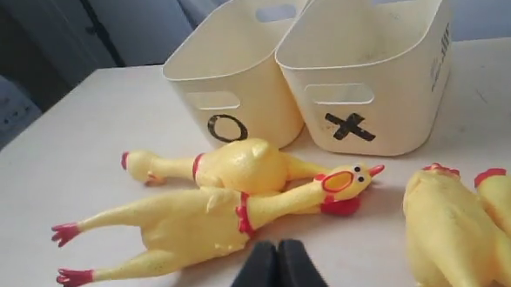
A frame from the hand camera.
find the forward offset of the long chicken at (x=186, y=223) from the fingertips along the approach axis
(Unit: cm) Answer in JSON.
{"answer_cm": 31.5}
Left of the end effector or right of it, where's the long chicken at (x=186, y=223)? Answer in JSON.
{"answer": "left"}
